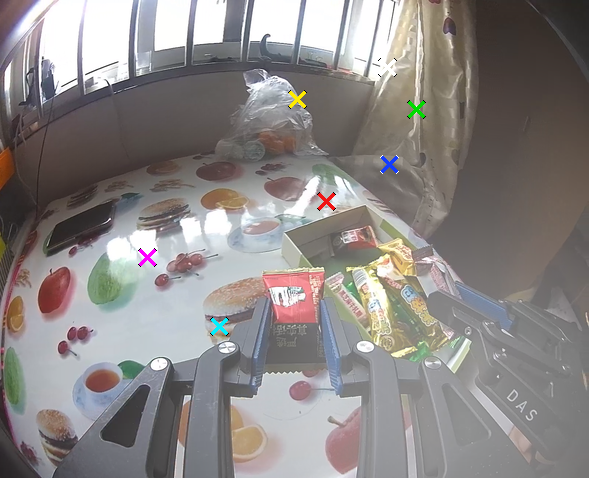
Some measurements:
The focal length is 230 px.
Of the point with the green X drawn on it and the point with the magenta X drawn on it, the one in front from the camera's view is the point with the magenta X drawn on it.
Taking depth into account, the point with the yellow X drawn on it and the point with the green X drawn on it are 395 mm apart.
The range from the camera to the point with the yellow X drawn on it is 381 mm.
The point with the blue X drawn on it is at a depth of 602 mm.
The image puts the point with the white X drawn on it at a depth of 528 mm.
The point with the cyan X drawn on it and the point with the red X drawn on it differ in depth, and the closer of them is the point with the cyan X drawn on it.
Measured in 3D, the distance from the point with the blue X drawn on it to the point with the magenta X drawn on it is 648 mm.
